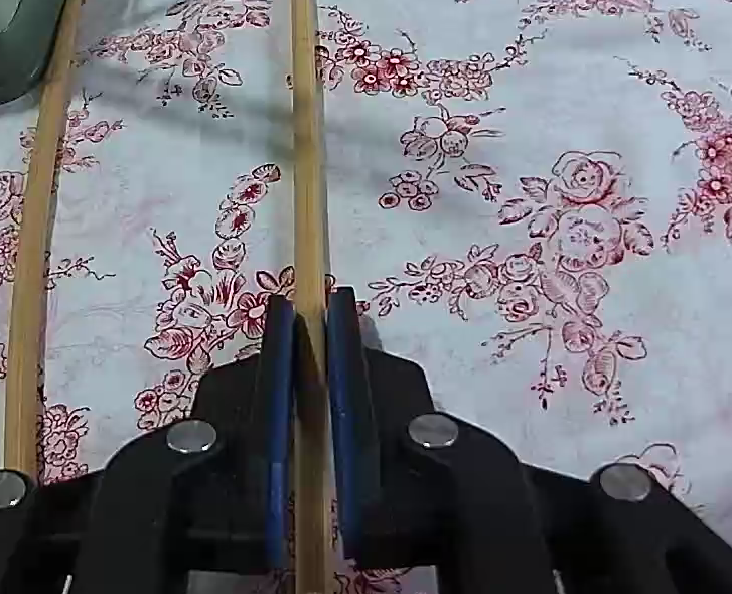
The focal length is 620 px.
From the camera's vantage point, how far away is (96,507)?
0.068m

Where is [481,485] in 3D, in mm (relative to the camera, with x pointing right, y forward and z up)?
(15, 77, -25)

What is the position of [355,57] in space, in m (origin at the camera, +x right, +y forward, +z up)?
(-0.002, 0.176, 0.071)

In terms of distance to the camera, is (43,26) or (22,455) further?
(43,26)

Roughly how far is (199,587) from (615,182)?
13.4cm

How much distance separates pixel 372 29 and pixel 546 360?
4.60 inches

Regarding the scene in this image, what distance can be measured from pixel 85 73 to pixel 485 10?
0.135 meters

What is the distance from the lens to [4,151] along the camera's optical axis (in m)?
0.164

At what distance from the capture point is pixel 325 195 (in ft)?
0.498

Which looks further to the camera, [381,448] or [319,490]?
[319,490]

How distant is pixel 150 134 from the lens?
6.46 inches

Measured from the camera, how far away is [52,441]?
0.404ft

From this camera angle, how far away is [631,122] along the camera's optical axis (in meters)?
0.160

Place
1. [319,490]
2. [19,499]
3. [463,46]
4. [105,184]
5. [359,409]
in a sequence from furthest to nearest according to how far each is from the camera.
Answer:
[463,46], [105,184], [319,490], [359,409], [19,499]

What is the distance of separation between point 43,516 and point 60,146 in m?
0.128

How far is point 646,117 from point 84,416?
0.541 feet

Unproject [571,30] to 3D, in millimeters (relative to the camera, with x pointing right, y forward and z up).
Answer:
(68, 179, 82)

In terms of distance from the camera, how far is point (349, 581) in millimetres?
109

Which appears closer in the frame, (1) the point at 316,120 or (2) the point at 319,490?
(2) the point at 319,490

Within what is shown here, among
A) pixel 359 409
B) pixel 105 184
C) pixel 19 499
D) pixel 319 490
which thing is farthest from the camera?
pixel 105 184

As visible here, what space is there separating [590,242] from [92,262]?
0.122m

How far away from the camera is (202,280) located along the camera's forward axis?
142 millimetres

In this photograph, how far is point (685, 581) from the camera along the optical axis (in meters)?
0.063
